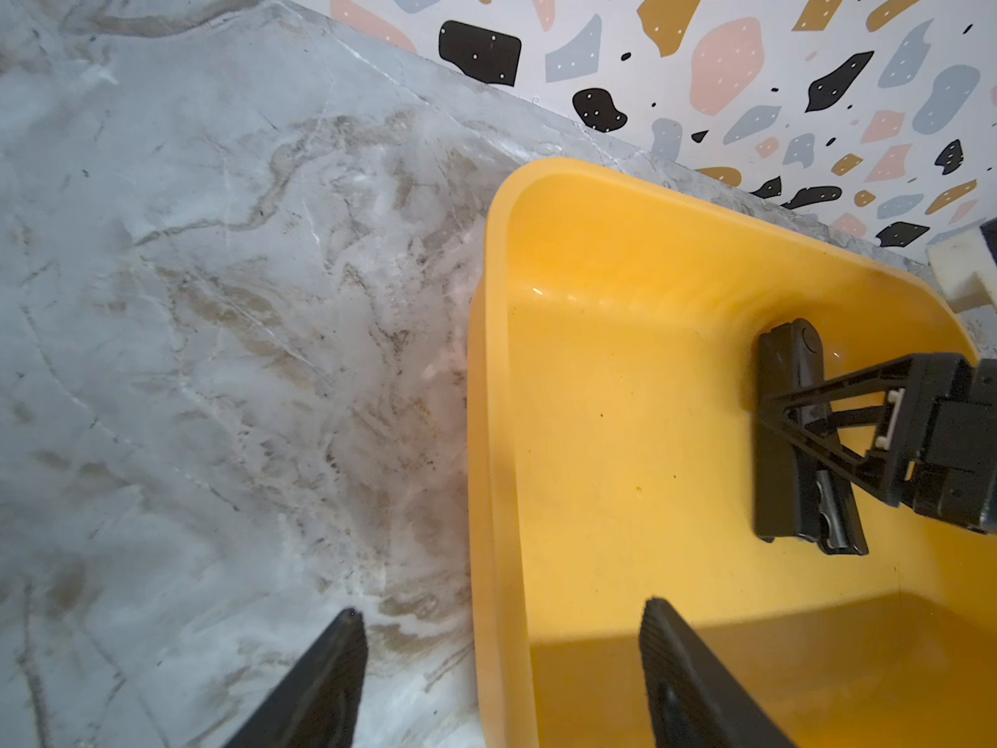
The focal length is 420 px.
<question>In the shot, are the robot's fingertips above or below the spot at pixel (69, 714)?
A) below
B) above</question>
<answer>B</answer>
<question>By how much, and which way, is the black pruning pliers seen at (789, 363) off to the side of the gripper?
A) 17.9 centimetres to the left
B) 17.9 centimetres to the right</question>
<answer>B</answer>
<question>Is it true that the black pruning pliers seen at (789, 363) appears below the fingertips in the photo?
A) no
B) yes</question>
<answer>A</answer>
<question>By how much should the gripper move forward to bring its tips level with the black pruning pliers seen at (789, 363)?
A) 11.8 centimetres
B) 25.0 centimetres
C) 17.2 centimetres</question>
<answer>C</answer>
